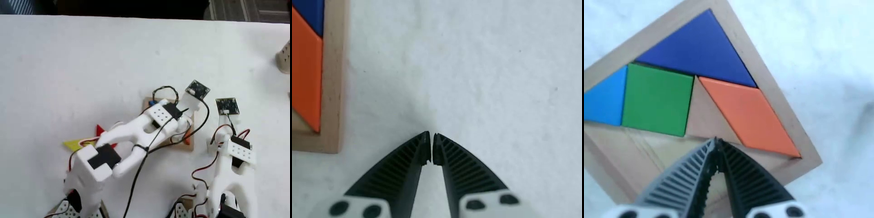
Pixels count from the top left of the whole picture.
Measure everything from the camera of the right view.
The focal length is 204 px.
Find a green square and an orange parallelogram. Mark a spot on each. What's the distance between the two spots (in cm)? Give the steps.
Green square: at (657, 104), depth ≈ 11.3 cm
Orange parallelogram: at (749, 115), depth ≈ 11.6 cm
Offset in the image plane ≈ 5.2 cm
Depth offset = 11.6 − 11.3 = 0.3 cm
Distance = √(offset in the image plane² + depth offset²) = √(5.2² + 0.3²) = 5.2 cm
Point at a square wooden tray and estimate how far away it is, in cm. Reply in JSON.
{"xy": [785, 113], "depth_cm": 11.8}
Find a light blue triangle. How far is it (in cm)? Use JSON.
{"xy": [602, 97], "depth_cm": 11.2}
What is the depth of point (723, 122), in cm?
11.8
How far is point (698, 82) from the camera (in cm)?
11.2
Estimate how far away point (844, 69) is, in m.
0.124
